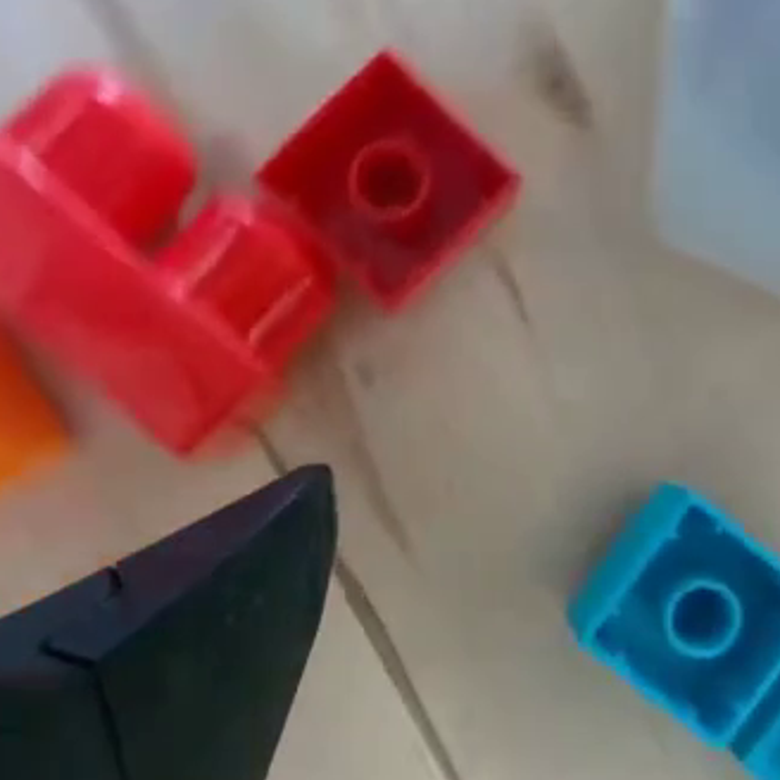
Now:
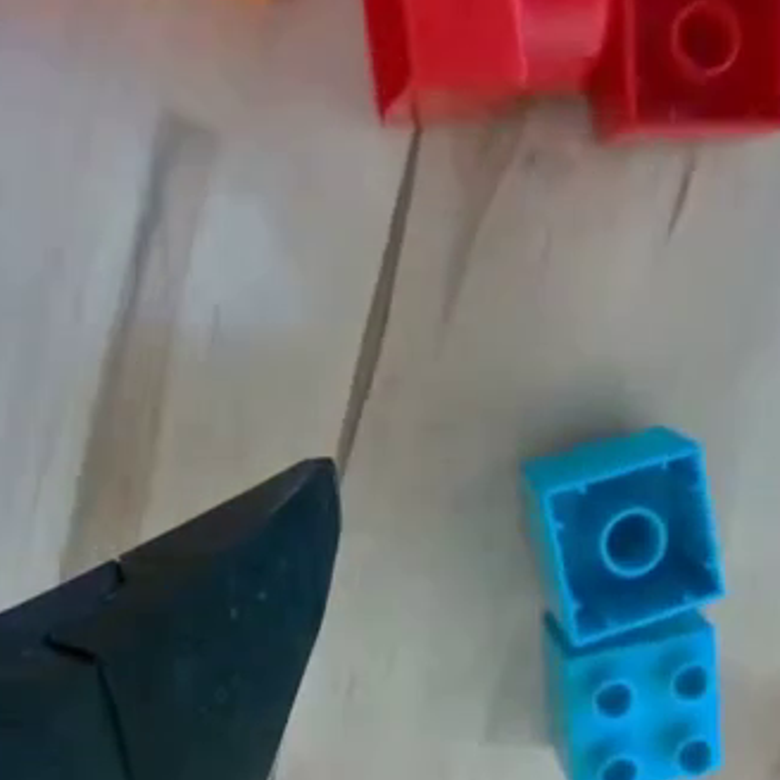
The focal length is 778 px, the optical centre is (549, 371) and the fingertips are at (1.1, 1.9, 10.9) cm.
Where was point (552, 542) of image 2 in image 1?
[623, 671]
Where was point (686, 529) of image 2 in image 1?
[752, 566]
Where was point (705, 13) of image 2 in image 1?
[371, 161]
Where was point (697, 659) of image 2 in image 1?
out of view
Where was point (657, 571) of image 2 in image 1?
[752, 623]
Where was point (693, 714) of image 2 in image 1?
out of view
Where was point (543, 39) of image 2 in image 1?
[266, 324]
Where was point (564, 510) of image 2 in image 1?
[616, 638]
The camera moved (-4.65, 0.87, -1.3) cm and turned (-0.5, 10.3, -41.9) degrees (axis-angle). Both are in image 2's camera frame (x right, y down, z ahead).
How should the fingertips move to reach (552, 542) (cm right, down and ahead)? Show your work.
In image 1: (623, 671)
Lens distortion: small
Without the rotation = (623, 671) rotated by (0.5, -10.3, 41.9) degrees = (273, 593)
Disparity in x = 273 - 552 = -279 px
Pixels from centre = 273 - 549 = -276 px
Depth = (focal length * move right - pixels from centre * move ahead) / disparity = (778 * (-4.65) - (-276) * (-1.3)) / (-279) = (-3617.7 - 358.8) / (-279) = -3976.5 / (-279) = 14.3 cm
Right of the camera = (x - centre x) * depth / focal length = (552 - 549) * 14.3 / 778 = 0.1 cm
Down from the camera = (y - centre y) * depth / focal length = (542 - 371) * 14.3 / 778 = 3.1 cm
Offset = (right, down, depth) - fingertips = (0.1, 3.1, 14.3) - (1.1, 1.9, 10.9) = (-1.0, 1.2, 3.4) cm
Between the fingers? no
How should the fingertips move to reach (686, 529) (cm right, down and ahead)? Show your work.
In image 1: (752, 566)
Lens distortion: small
Without the rotation = (752, 566) rotated by (0.5, -10.3, 41.9) degrees = (444, 593)
Disparity in x = 444 - 686 = -242 px
Pixels from centre = 444 - 549 = -105 px
Depth = (focal length * move right - pixels from centre * move ahead) / disparity = (778 * (-4.65) - (-105) * (-1.3)) / (-242) = (-3617.7 - 136.5) / (-242) = -3754.2 / (-242) = 15.5 cm
Right of the camera = (x - centre x) * depth / focal length = (686 - 549) * 15.5 / 778 = 2.7 cm
Down from the camera = (y - centre y) * depth / focal length = (529 - 371) * 15.5 / 778 = 3.1 cm
Offset = (right, down, depth) - fingertips = (2.7, 3.1, 15.5) - (1.1, 1.9, 10.9) = (1.6, 1.2, 4.6) cm
Between the fingers? no
